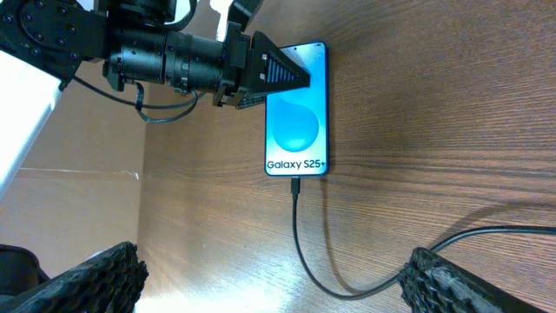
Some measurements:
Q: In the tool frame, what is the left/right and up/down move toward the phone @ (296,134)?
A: To line the gripper up with the phone @ (296,134) in its own frame, it should move 2.3 cm right and 4.4 cm down.
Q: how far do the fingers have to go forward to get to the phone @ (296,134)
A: The phone @ (296,134) lies ahead of the gripper tips, along the gripper axis, by 24.1 cm.
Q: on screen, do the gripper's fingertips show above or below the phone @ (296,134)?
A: The gripper's fingertips appear below the phone @ (296,134) in the picture.
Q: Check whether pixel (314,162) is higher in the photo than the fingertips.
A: Yes.
